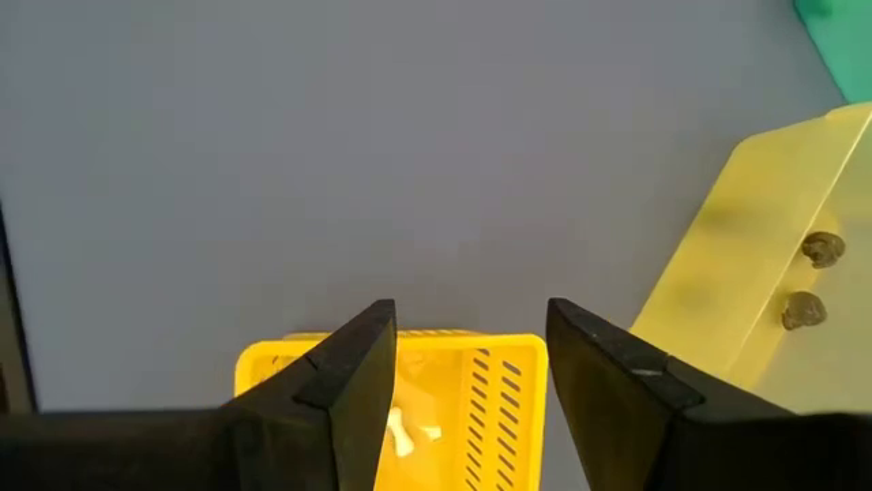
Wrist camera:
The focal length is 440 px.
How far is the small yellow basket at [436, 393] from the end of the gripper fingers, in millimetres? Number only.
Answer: 127
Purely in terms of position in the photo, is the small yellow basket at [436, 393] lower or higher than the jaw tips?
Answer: lower
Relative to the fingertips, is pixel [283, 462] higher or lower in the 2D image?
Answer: lower
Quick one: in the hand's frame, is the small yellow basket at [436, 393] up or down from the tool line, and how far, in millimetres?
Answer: down by 93
